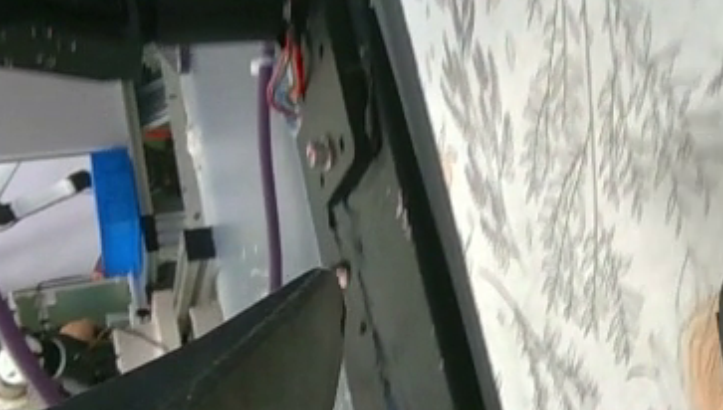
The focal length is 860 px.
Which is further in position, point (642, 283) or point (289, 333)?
point (642, 283)

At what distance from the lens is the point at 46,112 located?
2.154 m

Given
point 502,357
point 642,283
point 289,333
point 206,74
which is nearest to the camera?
point 289,333

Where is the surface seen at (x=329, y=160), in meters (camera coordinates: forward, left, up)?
(0.352, 0.011, 0.018)

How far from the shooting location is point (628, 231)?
0.175m

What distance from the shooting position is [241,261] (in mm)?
670

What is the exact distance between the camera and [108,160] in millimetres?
2308

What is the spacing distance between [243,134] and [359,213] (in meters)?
0.262

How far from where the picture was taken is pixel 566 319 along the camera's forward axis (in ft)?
0.676

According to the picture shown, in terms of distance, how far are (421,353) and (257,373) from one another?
8.19 inches

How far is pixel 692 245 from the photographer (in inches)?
6.07

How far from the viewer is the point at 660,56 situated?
0.510ft

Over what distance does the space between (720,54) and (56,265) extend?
291.9cm

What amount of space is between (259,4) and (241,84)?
0.225m

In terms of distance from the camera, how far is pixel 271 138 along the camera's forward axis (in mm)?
501

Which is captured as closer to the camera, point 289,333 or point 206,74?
point 289,333

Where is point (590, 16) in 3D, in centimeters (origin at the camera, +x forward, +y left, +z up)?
(17.7, -4.9, 4.0)

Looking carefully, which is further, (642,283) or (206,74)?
(206,74)

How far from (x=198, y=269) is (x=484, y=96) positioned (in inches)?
24.70

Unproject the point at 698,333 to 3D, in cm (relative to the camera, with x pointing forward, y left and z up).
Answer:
(15.6, -6.4, -2.5)

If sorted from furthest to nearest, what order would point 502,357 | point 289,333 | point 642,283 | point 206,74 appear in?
1. point 206,74
2. point 502,357
3. point 642,283
4. point 289,333

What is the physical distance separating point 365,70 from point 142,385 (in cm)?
23.7

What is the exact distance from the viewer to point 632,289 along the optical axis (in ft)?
0.576
